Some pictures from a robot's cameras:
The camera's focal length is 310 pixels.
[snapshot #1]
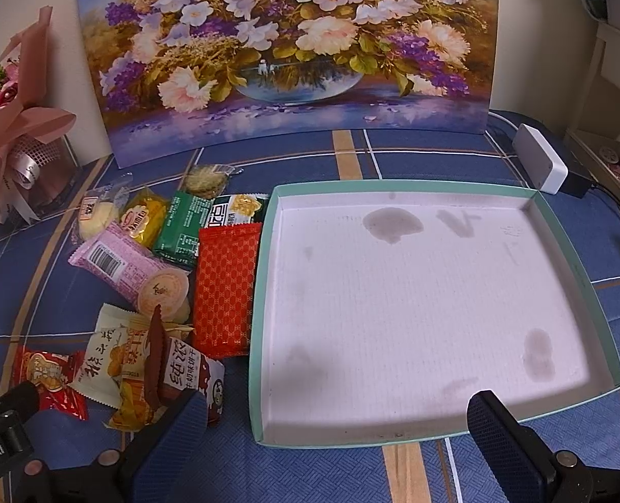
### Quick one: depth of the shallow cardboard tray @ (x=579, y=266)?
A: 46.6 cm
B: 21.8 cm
B

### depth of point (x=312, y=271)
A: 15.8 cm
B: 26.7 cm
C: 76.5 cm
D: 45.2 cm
B

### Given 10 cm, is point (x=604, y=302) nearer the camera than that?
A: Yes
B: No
B

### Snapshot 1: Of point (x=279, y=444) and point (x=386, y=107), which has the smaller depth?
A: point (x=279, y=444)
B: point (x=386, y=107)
A

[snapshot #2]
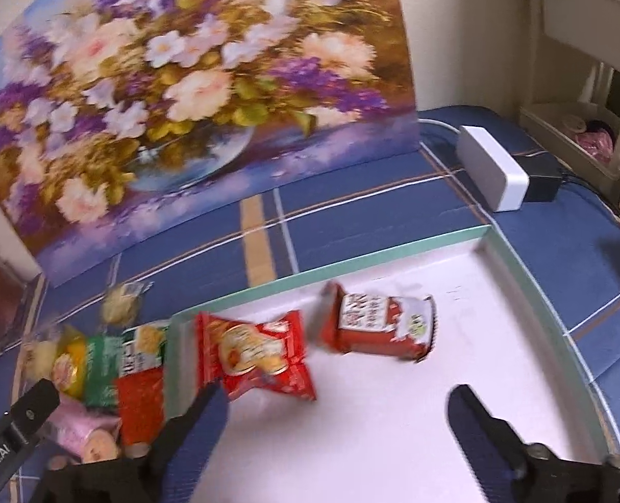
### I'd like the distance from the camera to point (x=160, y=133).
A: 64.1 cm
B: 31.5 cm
B

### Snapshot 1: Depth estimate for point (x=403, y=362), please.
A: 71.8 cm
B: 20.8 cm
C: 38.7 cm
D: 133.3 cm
B

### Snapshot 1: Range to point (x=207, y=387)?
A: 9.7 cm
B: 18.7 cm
B

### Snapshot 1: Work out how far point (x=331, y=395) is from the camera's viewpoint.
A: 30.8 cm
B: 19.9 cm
B

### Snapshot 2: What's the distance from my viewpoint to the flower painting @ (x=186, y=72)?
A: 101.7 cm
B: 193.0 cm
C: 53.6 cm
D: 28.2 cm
D

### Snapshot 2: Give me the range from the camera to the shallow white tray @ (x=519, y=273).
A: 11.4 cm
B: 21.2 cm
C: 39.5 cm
B

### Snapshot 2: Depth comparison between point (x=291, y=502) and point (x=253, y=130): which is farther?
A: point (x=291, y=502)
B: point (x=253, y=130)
B

